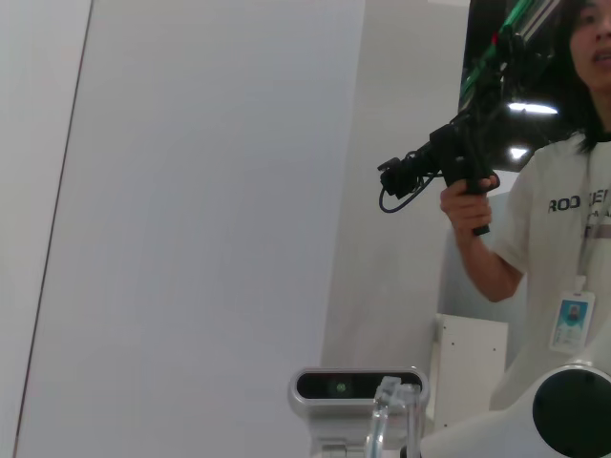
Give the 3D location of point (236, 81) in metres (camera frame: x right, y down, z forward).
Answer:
(-0.089, -0.212, 0.823)

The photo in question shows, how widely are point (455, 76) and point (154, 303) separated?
5.251 ft

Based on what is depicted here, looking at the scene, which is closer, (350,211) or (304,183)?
(304,183)

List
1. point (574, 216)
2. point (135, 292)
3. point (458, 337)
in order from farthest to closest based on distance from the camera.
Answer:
1. point (458, 337)
2. point (574, 216)
3. point (135, 292)

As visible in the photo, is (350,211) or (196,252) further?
(350,211)

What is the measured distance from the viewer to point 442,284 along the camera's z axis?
189.1cm

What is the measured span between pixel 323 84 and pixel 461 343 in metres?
1.13

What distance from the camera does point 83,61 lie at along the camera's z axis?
794mm

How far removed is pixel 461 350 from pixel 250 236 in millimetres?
1114

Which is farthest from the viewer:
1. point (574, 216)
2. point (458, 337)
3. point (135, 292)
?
point (458, 337)

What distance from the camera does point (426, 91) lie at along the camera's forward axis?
6.688 ft

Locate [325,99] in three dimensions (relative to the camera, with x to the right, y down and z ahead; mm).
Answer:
(37, -191, 841)

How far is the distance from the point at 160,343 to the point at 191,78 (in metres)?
0.37

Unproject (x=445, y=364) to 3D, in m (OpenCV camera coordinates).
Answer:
(0.426, 0.387, 1.704)

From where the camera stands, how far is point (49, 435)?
0.74 meters

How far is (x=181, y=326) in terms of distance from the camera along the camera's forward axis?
78.2cm

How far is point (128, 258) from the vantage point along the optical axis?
2.547 ft

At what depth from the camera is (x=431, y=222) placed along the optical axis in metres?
1.92

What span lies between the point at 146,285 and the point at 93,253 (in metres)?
0.08

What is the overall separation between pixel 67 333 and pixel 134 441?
0.539 feet

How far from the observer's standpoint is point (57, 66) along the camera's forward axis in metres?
0.74

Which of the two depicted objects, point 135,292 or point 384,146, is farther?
point 384,146

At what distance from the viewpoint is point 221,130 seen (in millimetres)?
813
